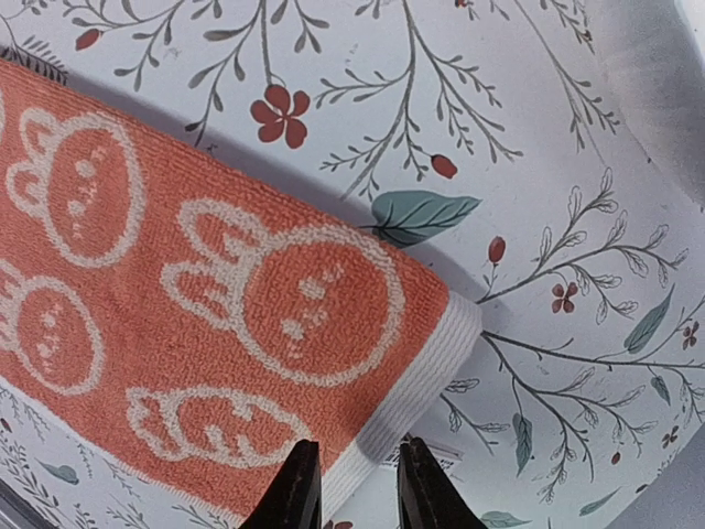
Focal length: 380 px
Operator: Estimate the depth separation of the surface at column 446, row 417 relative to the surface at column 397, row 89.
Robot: 0.022 m
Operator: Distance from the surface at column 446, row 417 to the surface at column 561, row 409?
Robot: 0.049 m
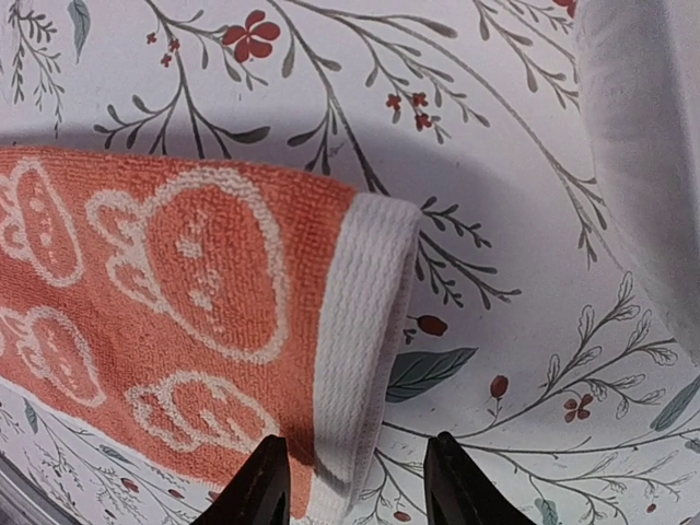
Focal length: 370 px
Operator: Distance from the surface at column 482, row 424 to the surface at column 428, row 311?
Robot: 0.046 m
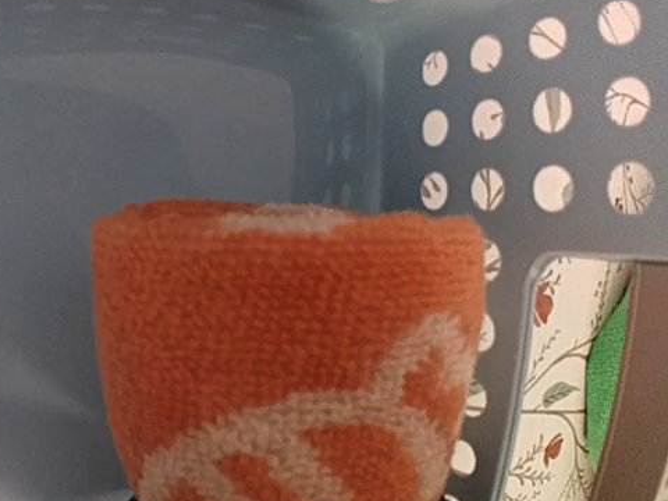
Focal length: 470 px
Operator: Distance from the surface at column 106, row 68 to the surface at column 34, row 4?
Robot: 0.023 m
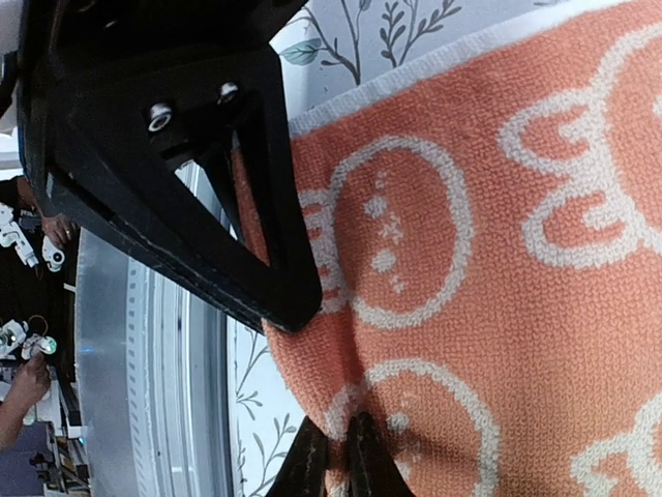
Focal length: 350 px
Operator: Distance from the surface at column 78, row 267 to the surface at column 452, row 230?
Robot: 0.672 m
